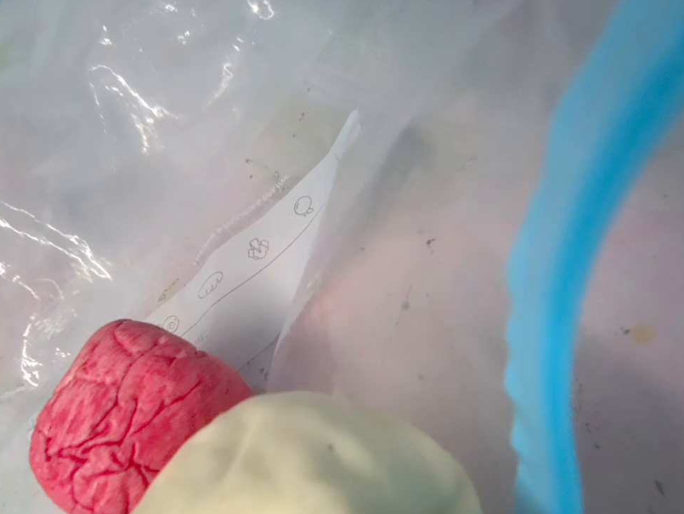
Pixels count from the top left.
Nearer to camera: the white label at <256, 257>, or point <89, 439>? Point <89, 439>
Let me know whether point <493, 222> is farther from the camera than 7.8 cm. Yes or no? Yes
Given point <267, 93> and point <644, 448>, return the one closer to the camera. Point <644, 448>
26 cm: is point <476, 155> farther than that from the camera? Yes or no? No
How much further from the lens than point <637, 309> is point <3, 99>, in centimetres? Approx. 21.1 cm
